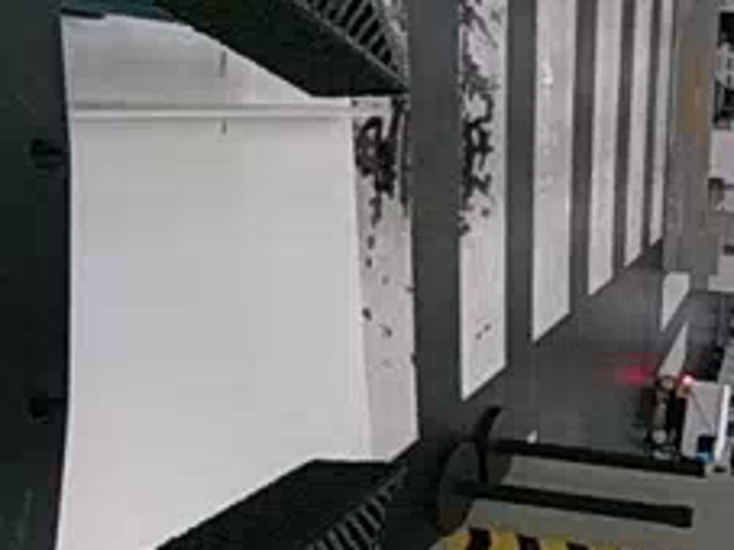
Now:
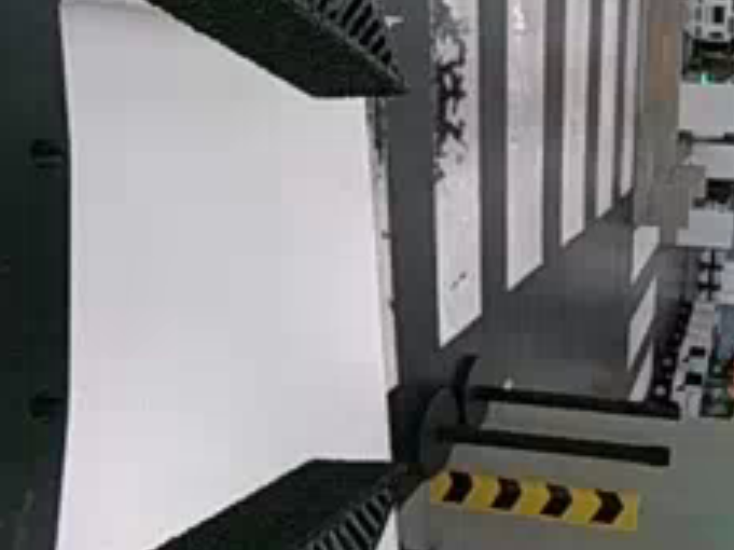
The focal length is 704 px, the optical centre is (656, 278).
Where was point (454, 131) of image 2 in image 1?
[480, 185]
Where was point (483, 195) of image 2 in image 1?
[509, 248]
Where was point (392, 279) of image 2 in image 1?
[414, 333]
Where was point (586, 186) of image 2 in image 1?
[615, 235]
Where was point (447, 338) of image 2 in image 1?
[470, 389]
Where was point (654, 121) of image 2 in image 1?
[685, 169]
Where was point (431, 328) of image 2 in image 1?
[454, 379]
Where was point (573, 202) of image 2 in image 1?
[602, 251]
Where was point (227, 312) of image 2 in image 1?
[193, 418]
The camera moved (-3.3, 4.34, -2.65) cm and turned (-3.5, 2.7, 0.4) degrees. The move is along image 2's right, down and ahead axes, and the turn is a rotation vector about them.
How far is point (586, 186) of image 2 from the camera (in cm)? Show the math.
Match in image 1: (615, 235)
Lens distortion: small
With the camera's turn undone = (615, 235) rotated by (3.5, -2.7, -0.4) degrees = (581, 192)
Shift in y = 192 − 186 = 6 px, too small to triangulate
Depth by eye ≈ 468.3 cm
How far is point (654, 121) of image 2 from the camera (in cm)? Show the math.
Match in image 1: (685, 169)
Lens distortion: small
With the camera's turn undone = (685, 169) rotated by (3.5, -2.7, -0.4) degrees = (651, 125)
Shift in y = 125 − 121 = 4 px, too small to triangulate
Depth by eye ≈ 695.9 cm
